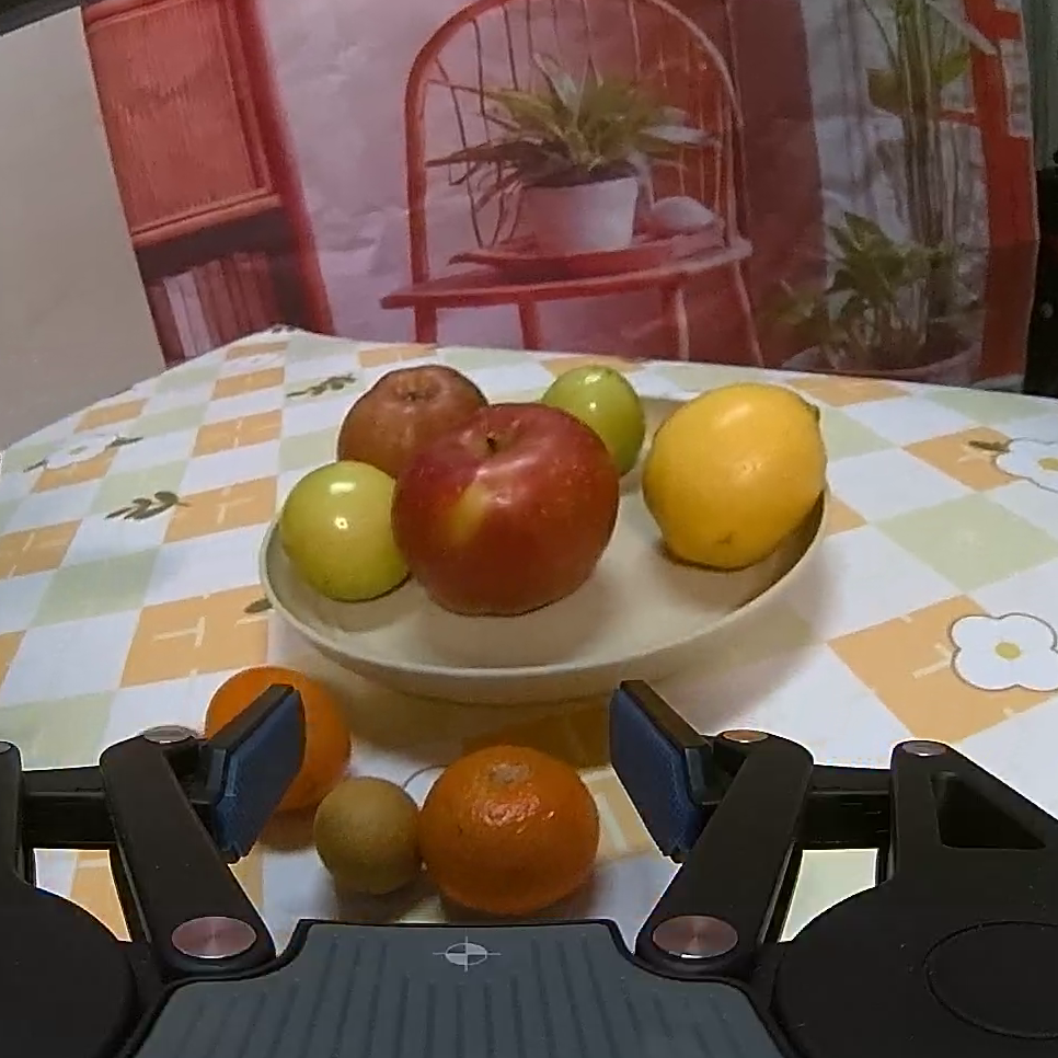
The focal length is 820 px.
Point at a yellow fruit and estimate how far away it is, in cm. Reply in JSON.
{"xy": [734, 474], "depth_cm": 23.4}
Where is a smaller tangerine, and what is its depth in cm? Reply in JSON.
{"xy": [326, 726], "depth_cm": 19.3}
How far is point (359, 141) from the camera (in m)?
0.854
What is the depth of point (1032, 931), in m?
0.048
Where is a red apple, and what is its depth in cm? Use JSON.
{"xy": [503, 514], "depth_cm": 22.4}
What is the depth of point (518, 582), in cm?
23.4
